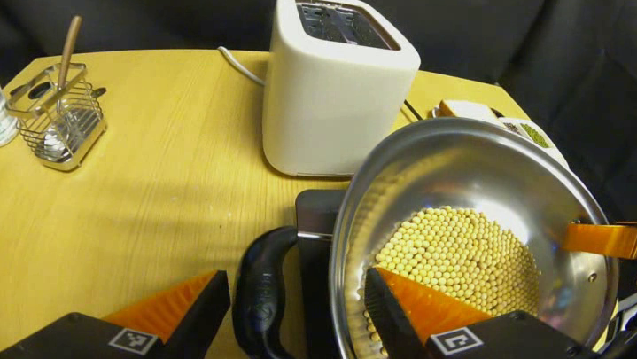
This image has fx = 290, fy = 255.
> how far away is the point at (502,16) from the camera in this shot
The camera is 570mm from the point at (502,16).
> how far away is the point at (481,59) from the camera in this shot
The camera is 716mm from the point at (481,59).
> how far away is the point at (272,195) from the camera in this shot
The camera is 295mm from the point at (272,195).
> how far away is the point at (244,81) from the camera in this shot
The camera is 418mm from the point at (244,81).
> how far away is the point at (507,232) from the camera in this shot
The camera is 243mm from the point at (507,232).
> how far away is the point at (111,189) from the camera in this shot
The camera is 250mm from the point at (111,189).
